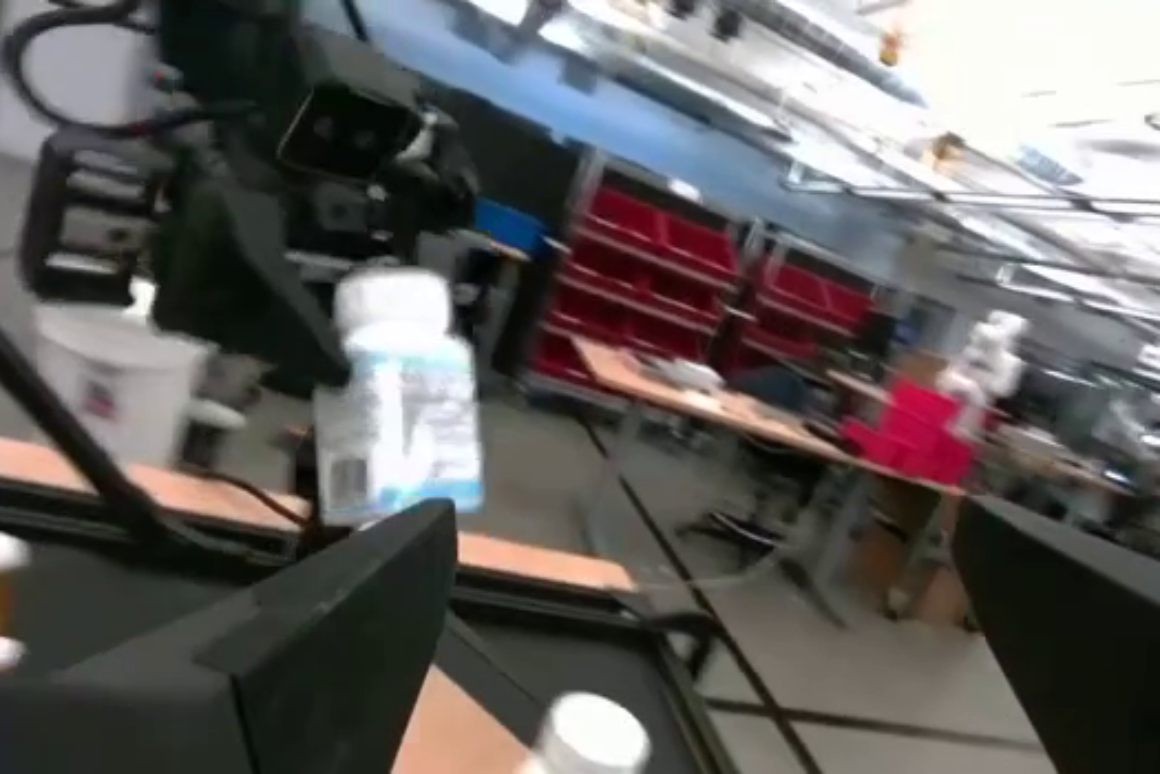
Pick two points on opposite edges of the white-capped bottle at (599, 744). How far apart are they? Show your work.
Real size: about 4.4 cm
Opposite edges: (538, 744), (648, 744)
Size in pixels = 648 - 538 = 110 px
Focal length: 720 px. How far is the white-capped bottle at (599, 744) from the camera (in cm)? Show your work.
Distance from the camera = focal length * real size / size in pixels = 720 * 4.4 / 110 = 28.8 cm
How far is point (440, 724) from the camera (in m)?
0.371
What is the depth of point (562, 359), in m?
4.605
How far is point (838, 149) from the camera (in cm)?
520.1
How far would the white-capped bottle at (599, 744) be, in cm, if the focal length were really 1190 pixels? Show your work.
Distance from the camera = focal length * real size / size in pixels = 1190 * 4.4 / 110 = 47.6 cm
